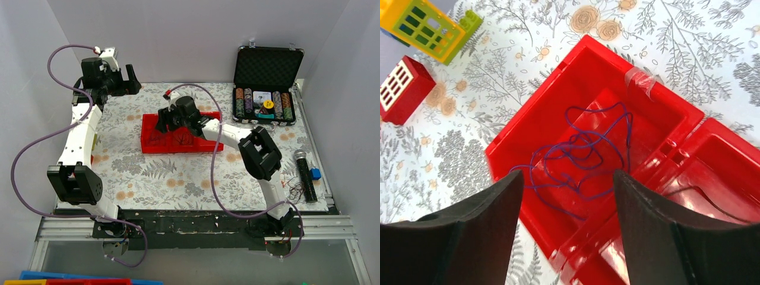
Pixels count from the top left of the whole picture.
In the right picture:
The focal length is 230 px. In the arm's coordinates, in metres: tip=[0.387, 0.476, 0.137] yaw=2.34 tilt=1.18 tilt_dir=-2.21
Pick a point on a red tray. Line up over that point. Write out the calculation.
Red tray: pixel (576, 77)
Where the gripper would land: (605, 188)
Gap right in the picture ≈ -0.009 m
Gap up in the picture ≈ 0.097 m
Picture right, in the arm's axes = (cos(yaw), sin(yaw)) = (cos(2.34), sin(2.34)) = (-0.696, 0.718)
Picture up, in the arm's axes = (-sin(yaw), cos(yaw)) = (-0.718, -0.696)
Move = gap right × picture right + gap up × picture up = -0.009 × (-0.696, 0.718) + 0.097 × (-0.718, -0.696) = (-0.063, -0.074) m
Goal = tip + move = (0.387, 0.476) + (-0.063, -0.074) = (0.324, 0.402) m
Length of the move = √((-0.063)² + (-0.074)²) = 0.097 m
Lined up to begin with (within 0.02 m)? 0.097 ≥ 0.02, so no
